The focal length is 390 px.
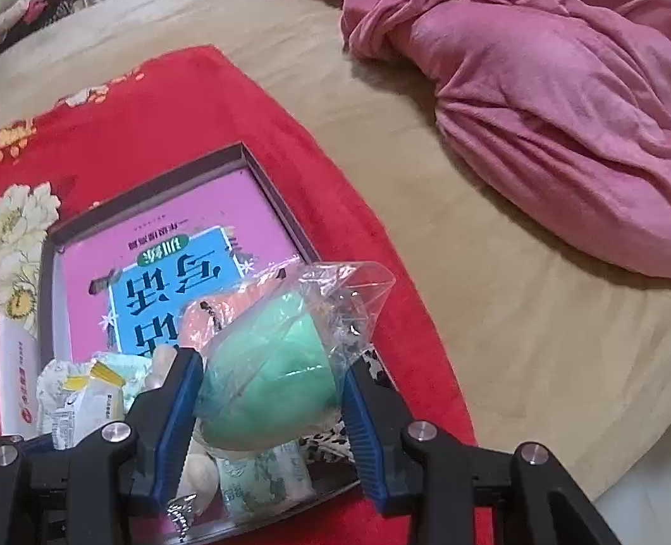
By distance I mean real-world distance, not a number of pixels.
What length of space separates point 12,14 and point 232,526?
2.039 m

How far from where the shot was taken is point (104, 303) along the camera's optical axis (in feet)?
0.950

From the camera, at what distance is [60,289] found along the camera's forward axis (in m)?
0.296

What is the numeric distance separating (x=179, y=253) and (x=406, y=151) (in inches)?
9.63

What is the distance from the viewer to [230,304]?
0.155 metres

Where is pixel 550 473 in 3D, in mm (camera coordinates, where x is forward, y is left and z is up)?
(67, -49, -43)

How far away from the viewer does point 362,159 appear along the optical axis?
1.248ft

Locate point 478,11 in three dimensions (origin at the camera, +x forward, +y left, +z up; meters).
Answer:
(0.299, -0.152, 0.248)

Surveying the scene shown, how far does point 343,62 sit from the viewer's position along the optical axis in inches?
20.42

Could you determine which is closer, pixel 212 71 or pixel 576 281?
pixel 576 281

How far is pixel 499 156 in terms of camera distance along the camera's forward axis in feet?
0.999

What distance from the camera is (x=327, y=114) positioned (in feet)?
1.433

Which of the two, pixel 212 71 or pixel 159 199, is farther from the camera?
pixel 212 71

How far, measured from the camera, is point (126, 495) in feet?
0.193

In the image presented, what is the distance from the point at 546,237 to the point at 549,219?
0.022m

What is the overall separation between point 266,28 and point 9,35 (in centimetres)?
152.7

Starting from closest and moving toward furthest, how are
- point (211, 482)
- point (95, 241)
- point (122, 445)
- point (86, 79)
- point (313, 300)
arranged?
point (122, 445) → point (313, 300) → point (211, 482) → point (95, 241) → point (86, 79)

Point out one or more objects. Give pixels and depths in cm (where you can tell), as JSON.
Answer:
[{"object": "tan bed", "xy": [496, 321], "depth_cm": 26.9}, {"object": "clear bag", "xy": [269, 372]}, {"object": "rumpled pink quilt", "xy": [560, 55], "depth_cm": 25.6}, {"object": "red floral cloth", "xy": [123, 131], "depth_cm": 44.0}]
